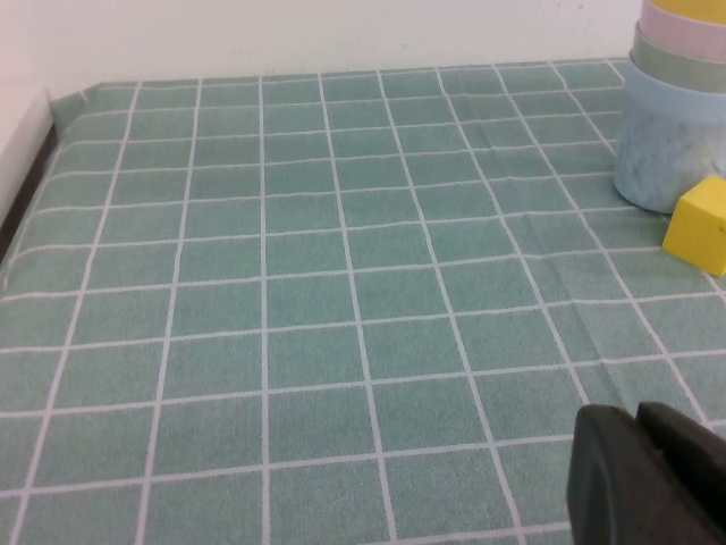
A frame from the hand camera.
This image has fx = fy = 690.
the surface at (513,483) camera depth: 28 cm
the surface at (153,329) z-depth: 35 cm
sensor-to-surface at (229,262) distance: 39 cm
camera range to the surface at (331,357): 34 cm
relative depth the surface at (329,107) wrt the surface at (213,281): 16 cm
